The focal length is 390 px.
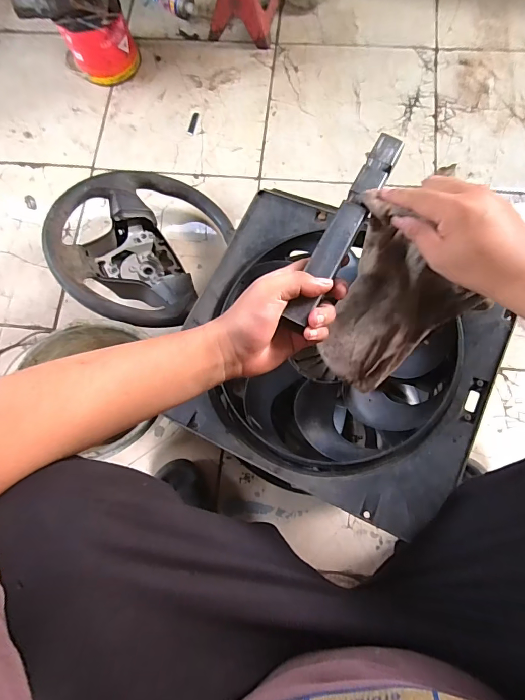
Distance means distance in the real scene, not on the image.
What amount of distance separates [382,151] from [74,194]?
598 mm

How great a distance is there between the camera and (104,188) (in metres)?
0.778

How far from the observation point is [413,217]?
37.3 cm

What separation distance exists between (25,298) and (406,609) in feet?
2.917

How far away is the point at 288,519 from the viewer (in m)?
0.725

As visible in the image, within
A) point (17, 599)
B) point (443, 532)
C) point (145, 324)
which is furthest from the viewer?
point (145, 324)

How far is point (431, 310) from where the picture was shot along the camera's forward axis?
467mm

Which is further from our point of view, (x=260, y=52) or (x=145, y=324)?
(x=260, y=52)

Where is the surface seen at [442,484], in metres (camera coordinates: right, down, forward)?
(0.237, 0.176, 0.509)

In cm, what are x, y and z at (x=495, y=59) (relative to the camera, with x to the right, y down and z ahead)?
(55.3, -69.1, 89.7)

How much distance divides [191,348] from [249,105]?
2.669 ft

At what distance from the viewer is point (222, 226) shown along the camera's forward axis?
0.852m

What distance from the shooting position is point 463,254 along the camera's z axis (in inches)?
13.40

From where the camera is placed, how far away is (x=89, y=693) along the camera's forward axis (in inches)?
11.25

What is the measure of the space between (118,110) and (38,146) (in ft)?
0.678

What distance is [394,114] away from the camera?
0.898 m

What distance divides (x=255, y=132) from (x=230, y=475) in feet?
2.519

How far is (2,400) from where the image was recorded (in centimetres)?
29.9

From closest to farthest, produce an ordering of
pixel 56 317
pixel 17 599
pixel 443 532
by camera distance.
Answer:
pixel 17 599 → pixel 443 532 → pixel 56 317

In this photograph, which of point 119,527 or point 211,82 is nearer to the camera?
point 119,527

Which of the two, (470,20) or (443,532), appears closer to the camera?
(443,532)

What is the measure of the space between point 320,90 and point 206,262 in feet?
1.642

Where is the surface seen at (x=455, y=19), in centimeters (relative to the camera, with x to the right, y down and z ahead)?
(47.1, -80.6, 92.4)
